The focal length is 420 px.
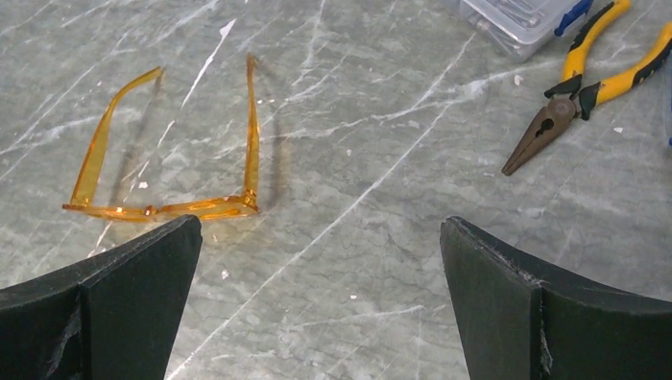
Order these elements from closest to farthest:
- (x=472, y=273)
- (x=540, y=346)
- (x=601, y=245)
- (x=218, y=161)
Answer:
(x=540, y=346)
(x=472, y=273)
(x=601, y=245)
(x=218, y=161)

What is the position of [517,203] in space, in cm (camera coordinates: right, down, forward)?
(12.5, 0.9, 28.7)

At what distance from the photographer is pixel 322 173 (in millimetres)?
323

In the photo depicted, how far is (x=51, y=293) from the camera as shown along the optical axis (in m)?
0.08

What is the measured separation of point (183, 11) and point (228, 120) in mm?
142

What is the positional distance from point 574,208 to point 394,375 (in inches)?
6.40

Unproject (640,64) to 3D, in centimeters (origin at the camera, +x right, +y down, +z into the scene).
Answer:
(21.2, -8.7, 28.3)

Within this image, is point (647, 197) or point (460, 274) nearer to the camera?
point (460, 274)

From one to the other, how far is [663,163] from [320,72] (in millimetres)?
259

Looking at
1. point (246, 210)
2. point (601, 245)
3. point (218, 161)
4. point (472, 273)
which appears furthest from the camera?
point (218, 161)

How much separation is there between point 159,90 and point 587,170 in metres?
0.36

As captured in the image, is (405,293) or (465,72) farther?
(465,72)

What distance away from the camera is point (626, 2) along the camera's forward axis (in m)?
0.30

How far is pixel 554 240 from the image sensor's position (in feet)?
0.90

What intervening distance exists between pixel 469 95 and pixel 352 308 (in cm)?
18.1

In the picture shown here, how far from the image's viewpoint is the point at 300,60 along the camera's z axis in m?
0.36

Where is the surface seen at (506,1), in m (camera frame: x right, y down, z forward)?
(0.123, -0.136, 0.294)

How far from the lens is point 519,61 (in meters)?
0.32

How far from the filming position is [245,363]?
291mm

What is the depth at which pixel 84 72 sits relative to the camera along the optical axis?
0.41 m

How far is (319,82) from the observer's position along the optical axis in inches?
13.73

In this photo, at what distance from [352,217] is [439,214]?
0.203 feet

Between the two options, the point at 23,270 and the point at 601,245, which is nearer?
the point at 601,245
